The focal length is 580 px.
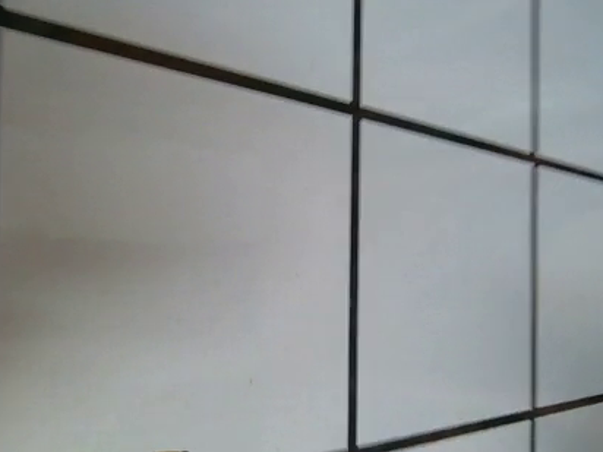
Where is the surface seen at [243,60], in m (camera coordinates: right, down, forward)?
(-0.015, -0.041, 0.148)

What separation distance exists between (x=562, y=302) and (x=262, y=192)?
158 mm

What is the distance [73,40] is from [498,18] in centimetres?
16.4

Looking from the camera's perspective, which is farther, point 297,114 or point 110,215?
point 297,114

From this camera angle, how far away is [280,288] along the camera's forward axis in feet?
0.495

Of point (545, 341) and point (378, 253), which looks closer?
point (378, 253)

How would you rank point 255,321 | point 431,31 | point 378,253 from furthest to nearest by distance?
point 431,31 → point 378,253 → point 255,321

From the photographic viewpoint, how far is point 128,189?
12.5 cm

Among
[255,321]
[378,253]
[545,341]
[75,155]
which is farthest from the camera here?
[545,341]

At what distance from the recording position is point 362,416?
0.548 ft

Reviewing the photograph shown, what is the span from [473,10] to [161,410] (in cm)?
17.3

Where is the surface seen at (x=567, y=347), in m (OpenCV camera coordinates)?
(0.111, 0.051, 0.247)

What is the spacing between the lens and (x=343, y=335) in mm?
164

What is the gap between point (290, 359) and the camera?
0.151 metres

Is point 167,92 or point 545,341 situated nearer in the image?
point 167,92

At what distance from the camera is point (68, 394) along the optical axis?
0.371ft

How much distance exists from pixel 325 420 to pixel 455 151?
102 millimetres

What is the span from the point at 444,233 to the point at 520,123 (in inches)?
2.57

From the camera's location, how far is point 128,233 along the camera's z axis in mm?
124

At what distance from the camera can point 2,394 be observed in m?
0.105

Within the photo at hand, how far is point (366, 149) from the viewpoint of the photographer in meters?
0.175

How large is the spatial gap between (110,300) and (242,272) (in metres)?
0.035

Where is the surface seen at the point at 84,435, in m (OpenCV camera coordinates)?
(-0.045, 0.044, 0.114)
